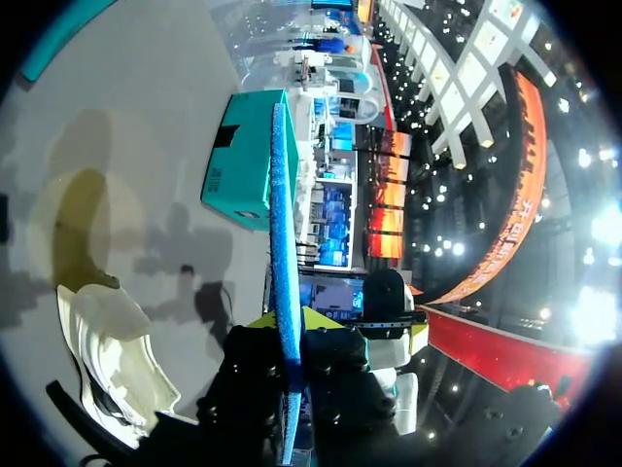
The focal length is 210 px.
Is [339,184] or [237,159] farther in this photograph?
[339,184]

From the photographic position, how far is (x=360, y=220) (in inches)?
256.00

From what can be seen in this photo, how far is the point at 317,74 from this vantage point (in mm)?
4292

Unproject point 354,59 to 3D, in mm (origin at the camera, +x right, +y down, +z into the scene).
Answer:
(1446, -5023, 4272)

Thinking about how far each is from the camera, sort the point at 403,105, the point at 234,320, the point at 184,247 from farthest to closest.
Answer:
the point at 403,105, the point at 234,320, the point at 184,247

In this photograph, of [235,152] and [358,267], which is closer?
[235,152]

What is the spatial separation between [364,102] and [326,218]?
3945 millimetres

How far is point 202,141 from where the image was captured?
0.355 meters

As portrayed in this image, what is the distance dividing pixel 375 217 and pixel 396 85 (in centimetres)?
576.7

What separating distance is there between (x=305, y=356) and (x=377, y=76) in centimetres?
779.7

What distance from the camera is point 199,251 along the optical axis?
400mm

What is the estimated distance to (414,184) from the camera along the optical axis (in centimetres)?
619.8

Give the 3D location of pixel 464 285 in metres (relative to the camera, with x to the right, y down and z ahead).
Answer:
(3.696, 1.218, 3.594)

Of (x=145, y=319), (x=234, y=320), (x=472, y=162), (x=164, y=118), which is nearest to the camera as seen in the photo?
(x=145, y=319)

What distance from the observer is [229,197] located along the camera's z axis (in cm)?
37.9

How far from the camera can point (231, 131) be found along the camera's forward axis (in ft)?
1.310

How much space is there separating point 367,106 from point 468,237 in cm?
476.1

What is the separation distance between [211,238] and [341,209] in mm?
6254

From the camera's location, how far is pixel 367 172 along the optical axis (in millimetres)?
6461

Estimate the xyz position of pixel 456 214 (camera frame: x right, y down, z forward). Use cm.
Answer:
(408.5, -49.4, 442.8)

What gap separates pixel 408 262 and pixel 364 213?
223.7 cm

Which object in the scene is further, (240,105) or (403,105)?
(403,105)

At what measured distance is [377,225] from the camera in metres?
6.454
